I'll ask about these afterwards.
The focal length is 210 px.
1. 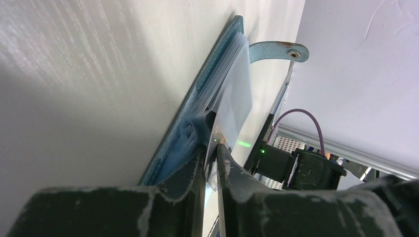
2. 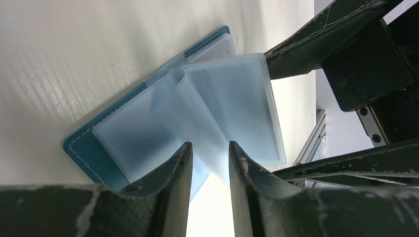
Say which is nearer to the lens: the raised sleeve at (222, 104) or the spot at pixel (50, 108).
the spot at pixel (50, 108)
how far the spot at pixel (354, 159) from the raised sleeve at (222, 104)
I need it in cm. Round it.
~8 centimeters
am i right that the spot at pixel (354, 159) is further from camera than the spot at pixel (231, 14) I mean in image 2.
no
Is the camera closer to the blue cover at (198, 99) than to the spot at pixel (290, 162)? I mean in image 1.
yes
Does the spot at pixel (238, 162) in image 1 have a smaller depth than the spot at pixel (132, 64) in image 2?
no
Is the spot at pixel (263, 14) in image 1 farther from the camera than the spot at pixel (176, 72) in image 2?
yes
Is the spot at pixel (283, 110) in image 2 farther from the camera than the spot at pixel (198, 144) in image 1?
yes
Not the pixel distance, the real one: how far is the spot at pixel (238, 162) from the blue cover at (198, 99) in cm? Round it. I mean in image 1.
~22 centimeters
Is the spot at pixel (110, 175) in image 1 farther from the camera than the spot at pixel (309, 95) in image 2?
no
